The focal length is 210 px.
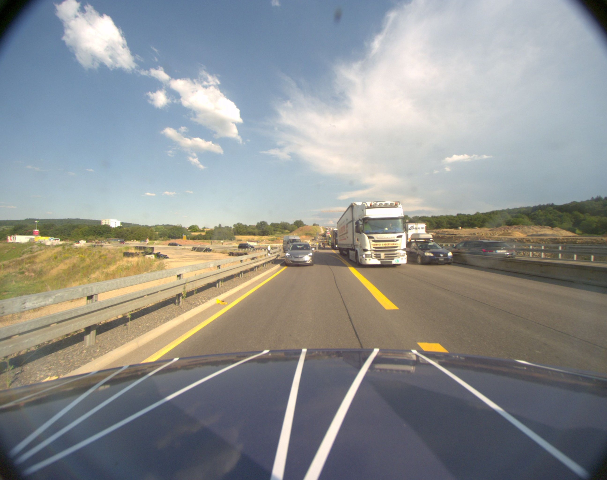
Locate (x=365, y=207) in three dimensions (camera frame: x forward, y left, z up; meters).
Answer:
(12.04, -3.44, 1.98)

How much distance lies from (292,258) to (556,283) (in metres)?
10.8

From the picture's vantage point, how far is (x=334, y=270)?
1169 centimetres

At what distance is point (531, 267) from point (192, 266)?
23613 millimetres

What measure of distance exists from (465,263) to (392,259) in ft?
15.0

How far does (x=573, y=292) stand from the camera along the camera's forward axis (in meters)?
6.30

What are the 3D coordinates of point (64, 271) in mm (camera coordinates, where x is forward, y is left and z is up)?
(43134, 48640, -5911)

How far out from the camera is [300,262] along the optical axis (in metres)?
12.5

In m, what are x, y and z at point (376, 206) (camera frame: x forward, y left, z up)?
(12.02, -4.03, 2.02)

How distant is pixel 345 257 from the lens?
20.3m

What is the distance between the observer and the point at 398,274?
9.96 m

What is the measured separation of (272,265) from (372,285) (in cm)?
772

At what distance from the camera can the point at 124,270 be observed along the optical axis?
23.1 meters

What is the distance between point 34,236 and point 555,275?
132 metres

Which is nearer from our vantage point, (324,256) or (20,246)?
(324,256)

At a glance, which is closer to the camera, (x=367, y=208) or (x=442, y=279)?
(x=442, y=279)

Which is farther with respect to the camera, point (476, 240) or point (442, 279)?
point (476, 240)

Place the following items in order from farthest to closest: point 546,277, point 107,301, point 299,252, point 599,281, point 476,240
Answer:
point 476,240 → point 299,252 → point 546,277 → point 599,281 → point 107,301

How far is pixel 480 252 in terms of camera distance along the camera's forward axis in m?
12.3

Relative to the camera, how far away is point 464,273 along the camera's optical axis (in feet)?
32.6

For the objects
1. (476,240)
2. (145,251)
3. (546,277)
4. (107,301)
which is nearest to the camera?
(107,301)

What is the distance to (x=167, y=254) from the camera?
139ft

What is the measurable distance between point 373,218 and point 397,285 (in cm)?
488
